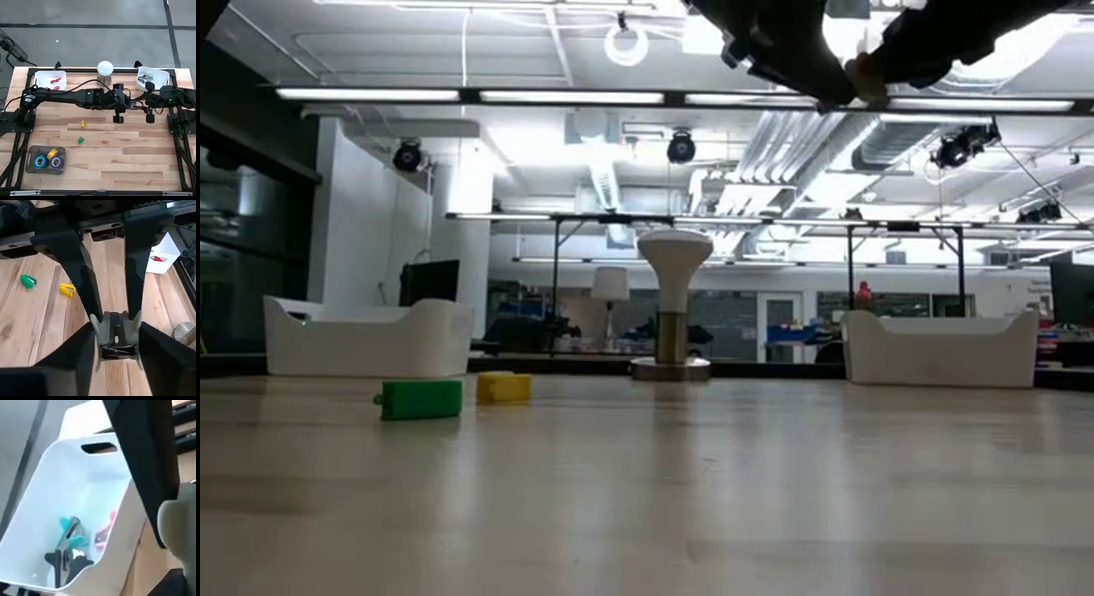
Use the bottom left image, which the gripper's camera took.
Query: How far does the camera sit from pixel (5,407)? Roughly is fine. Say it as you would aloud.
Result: one hundred twenty-two inches
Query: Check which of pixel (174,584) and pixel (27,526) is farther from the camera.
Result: pixel (27,526)
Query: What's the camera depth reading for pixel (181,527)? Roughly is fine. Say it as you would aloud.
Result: four inches
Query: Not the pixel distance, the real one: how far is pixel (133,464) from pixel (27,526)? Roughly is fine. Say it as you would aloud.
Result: fifteen inches
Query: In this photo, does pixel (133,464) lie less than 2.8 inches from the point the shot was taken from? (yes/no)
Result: no
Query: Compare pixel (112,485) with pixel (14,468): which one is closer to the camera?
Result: pixel (112,485)
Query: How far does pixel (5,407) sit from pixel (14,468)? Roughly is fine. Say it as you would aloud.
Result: thirty-one inches
